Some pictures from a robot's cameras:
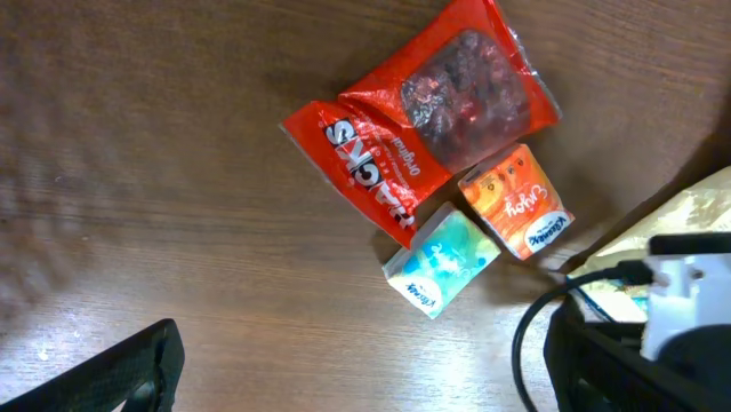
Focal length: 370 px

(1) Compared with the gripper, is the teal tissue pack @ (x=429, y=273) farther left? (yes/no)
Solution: No.
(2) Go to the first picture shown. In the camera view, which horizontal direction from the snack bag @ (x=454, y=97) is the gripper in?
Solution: Left.
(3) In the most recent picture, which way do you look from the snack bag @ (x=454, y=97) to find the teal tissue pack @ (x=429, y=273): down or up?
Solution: Down.
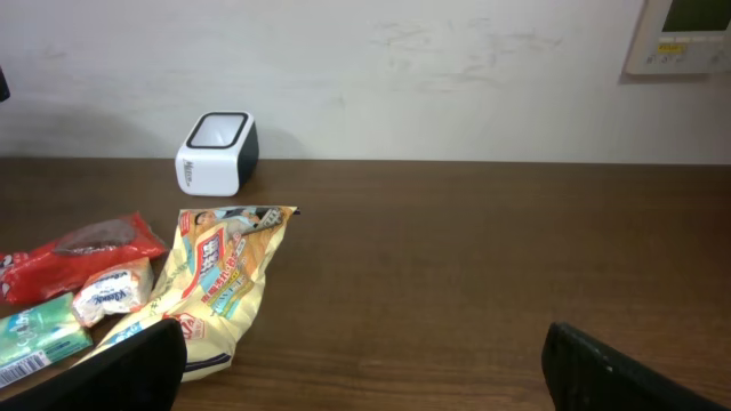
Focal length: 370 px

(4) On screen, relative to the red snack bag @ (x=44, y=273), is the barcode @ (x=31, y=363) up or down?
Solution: Down.
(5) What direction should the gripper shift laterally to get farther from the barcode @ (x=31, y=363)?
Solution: Right.
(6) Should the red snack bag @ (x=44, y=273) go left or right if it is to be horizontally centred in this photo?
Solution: Right.
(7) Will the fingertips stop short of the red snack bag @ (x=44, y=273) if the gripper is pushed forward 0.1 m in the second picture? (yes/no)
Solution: Yes.
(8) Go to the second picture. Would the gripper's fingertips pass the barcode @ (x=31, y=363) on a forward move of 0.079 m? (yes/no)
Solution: No.
